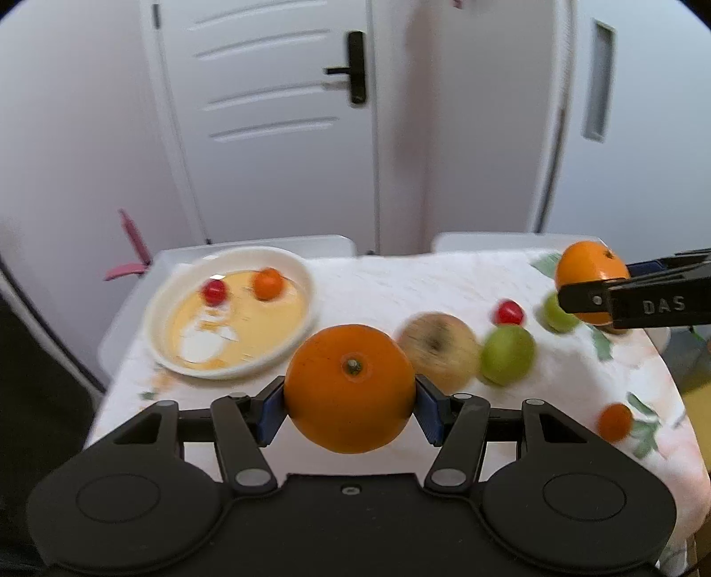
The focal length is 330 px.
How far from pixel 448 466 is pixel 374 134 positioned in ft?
3.984

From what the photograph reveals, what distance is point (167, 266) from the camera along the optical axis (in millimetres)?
410

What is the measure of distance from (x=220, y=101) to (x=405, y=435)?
123.1 centimetres

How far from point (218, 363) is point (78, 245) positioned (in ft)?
2.376

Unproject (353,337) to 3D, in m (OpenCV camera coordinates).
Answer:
(0.001, 0.012, 0.131)

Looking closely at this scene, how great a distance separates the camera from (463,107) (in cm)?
66.6

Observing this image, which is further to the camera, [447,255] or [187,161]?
[187,161]

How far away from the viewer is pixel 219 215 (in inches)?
50.88

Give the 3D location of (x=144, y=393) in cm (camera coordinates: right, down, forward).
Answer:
(-20.9, 8.8, 28.0)

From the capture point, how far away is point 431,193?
3.708 feet

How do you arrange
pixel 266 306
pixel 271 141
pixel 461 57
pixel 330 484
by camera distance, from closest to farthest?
pixel 330 484 → pixel 266 306 → pixel 461 57 → pixel 271 141

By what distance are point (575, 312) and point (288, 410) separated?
0.170 m

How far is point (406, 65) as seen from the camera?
89.7 centimetres

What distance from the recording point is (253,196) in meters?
1.246

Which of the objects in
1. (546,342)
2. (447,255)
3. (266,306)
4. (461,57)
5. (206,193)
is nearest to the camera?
(546,342)

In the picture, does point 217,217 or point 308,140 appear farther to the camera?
point 217,217

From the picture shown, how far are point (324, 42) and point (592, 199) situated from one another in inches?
37.74

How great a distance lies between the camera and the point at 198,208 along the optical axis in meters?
1.262

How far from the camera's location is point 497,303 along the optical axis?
357mm

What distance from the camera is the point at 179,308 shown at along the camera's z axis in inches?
14.30

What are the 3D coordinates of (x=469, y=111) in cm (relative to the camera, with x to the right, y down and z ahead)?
(27.4, -45.5, 63.5)

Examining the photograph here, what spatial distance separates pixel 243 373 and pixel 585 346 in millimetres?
358

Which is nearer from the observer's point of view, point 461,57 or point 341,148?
point 461,57
